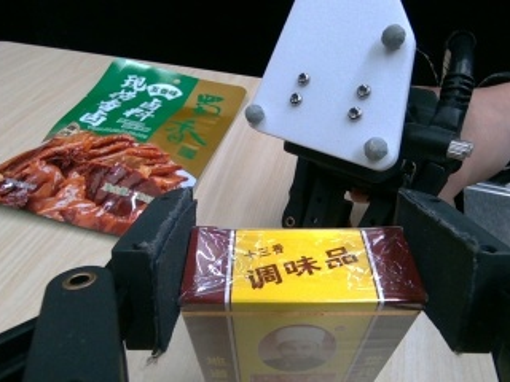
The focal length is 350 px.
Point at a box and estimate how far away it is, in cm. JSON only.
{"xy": [303, 298], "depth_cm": 7.1}
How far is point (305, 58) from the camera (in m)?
0.120
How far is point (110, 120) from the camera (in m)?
0.334
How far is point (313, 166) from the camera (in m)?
0.173
